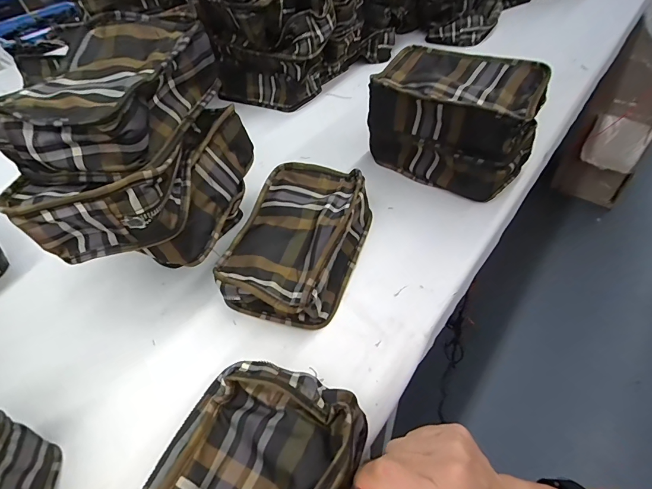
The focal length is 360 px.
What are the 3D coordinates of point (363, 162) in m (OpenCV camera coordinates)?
(0.056, -0.123, 0.539)

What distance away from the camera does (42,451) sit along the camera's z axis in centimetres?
27.7

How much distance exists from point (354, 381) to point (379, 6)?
80.3 centimetres

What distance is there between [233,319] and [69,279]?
226 mm

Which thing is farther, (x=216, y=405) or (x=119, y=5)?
(x=119, y=5)

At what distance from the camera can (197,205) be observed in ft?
1.161

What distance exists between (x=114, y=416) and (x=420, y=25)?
1.054 metres

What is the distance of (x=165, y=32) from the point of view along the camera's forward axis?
1.156 feet

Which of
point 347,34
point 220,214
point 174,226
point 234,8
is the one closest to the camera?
point 174,226

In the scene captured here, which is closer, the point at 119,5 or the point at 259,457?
the point at 259,457

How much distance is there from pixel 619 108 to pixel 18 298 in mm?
2215

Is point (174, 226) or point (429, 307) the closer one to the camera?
point (174, 226)

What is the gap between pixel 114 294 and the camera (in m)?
0.407

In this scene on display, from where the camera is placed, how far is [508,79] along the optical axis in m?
0.427

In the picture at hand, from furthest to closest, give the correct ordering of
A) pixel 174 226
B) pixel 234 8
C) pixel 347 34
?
pixel 347 34
pixel 234 8
pixel 174 226

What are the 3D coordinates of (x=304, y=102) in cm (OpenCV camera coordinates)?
(-4.2, -27.4, 68.7)

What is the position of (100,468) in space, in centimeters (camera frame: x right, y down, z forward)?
(-18.2, 18.1, 28.7)

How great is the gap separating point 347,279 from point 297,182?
139mm

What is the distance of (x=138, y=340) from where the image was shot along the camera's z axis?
363 millimetres

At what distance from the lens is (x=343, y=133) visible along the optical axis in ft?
2.312

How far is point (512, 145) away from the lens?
1.363 feet

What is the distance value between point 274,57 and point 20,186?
463 millimetres

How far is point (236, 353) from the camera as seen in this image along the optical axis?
343mm
